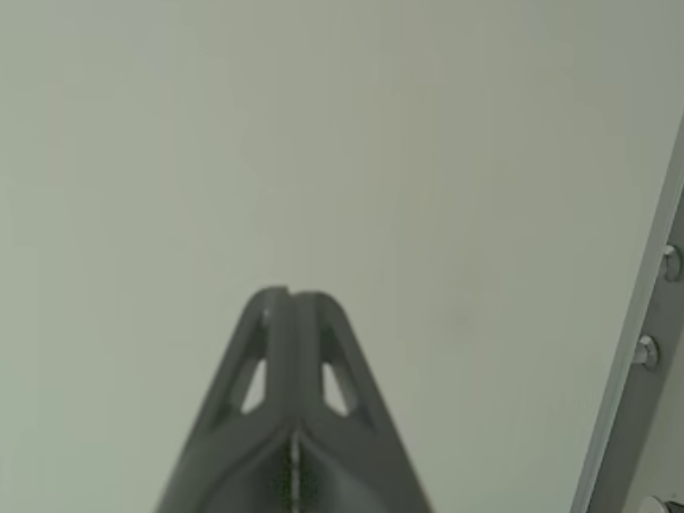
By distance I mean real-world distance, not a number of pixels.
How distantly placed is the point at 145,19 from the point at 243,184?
157mm

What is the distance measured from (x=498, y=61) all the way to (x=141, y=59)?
0.947 feet

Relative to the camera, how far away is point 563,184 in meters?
0.715

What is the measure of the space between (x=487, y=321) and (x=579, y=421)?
0.179 metres

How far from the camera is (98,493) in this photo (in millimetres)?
798

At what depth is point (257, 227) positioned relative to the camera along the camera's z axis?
68.7cm

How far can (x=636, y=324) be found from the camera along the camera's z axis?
80.7cm

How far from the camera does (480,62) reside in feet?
2.133

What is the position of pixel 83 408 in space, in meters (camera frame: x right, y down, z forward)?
(-0.252, 0.150, 0.745)

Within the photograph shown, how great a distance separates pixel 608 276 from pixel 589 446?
21.6cm

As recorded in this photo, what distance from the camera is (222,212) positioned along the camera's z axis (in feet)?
2.216

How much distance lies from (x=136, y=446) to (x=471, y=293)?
36.6 centimetres

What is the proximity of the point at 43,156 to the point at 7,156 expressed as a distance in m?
0.029

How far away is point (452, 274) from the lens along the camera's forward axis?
74.3 centimetres

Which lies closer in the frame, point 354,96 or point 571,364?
point 354,96

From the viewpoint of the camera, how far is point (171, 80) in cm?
61.4

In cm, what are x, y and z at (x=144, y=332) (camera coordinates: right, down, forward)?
(-18.4, 7.2, 71.8)

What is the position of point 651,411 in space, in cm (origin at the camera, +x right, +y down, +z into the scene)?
(34.2, 17.4, 90.6)

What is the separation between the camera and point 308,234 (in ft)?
2.298
